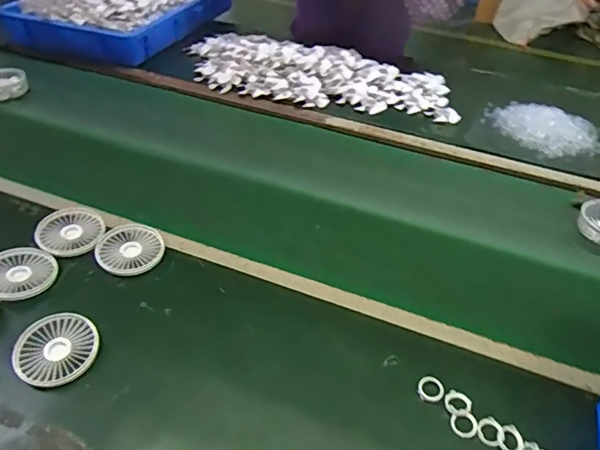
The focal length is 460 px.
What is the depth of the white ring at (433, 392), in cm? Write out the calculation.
Opposite edges: (416, 390), (445, 390)
Real size ≈ 3.3 cm
Apparent size = 445 - 416 = 29 px
Distance = focal length × real size / apparent size = 460 × 3.3 / 29 = 52.3 cm
